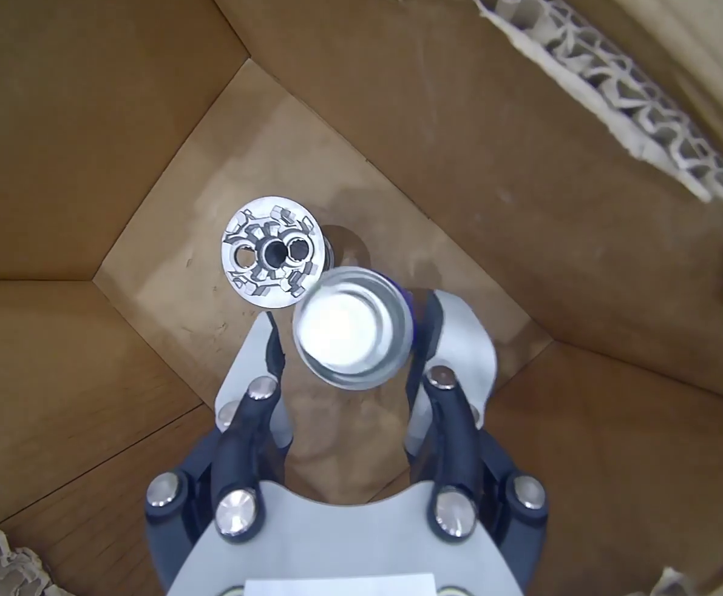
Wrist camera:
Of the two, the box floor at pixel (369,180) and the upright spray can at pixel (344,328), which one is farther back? box floor
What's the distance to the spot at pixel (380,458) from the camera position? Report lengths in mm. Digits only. 214
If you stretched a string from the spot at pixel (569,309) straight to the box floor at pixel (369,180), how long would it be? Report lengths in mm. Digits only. 141
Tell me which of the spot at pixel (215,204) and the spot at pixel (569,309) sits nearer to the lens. spot at pixel (569,309)
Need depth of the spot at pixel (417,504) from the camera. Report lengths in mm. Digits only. 62
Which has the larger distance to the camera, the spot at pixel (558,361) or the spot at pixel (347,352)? spot at pixel (558,361)
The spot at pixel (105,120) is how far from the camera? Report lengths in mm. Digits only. 163
